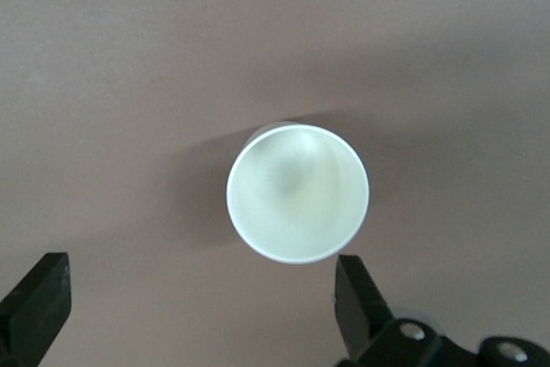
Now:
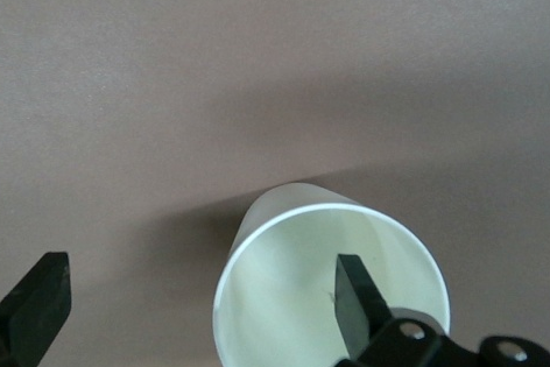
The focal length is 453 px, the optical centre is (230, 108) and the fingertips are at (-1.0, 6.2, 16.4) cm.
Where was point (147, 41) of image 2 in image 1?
[176, 20]
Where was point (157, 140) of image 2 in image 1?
[184, 91]
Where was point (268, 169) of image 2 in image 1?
[262, 112]
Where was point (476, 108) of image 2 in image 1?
[411, 70]
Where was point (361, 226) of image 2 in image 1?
[326, 149]
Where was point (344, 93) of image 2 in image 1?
[317, 58]
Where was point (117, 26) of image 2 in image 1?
[154, 9]
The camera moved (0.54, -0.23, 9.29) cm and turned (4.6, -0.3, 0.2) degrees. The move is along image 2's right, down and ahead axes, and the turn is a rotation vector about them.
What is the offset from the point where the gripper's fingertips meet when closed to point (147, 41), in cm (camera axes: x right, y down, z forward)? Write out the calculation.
Match in image 1: (176, 20)
Lens distortion: small
Corrected for the turn = (176, 20) rotated by (-4.6, 0.3, -0.2) degrees = (179, 57)
Disparity in x = 179 - 147 = 32 px
Pixels from centre = 179 - 230 = -51 px
Depth = (focal length * move right - pixels from centre * move ahead) / disparity = (453 * 0.54 - (-51) * 9.29) / 32 = (244.62 - (-473.79)) / 32 = 718.41 / 32 = 22.5 cm
Right of the camera = (x - centre x) * depth / focal length = (147 - 230) * 22.5 / 453 = -4.1 cm
Down from the camera = (y - centre y) * depth / focal length = (41 - 108) * 22.5 / 453 = -3.3 cm
From the fingertips = (right, down, depth) - fingertips = (-4.1, -3.3, 22.5) - (-1.0, 6.2, 16.4) = (-3.1, -9.5, 6.1) cm
Is that point where the fingertips would close? no
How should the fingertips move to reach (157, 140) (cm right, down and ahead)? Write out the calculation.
Match in image 1: (184, 91)
Lens distortion: small
Corrected for the turn = (184, 91) rotated by (-4.6, 0.3, -0.2) degrees = (186, 128)
Disparity in x = 186 - 157 = 29 px
Pixels from centre = 186 - 230 = -44 px
Depth = (focal length * move right - pixels from centre * move ahead) / disparity = (453 * 0.54 - (-44) * 9.29) / 29 = (244.62 - (-408.76)) / 29 = 653.38 / 29 = 22.5 cm
Right of the camera = (x - centre x) * depth / focal length = (157 - 230) * 22.5 / 453 = -3.6 cm
Down from the camera = (y - centre y) * depth / focal length = (140 - 108) * 22.5 / 453 = 1.6 cm
From the fingertips = (right, down, depth) - fingertips = (-3.6, 1.6, 22.5) - (-1.0, 6.2, 16.4) = (-2.6, -4.6, 6.1) cm
Is that point where the fingertips would close? no
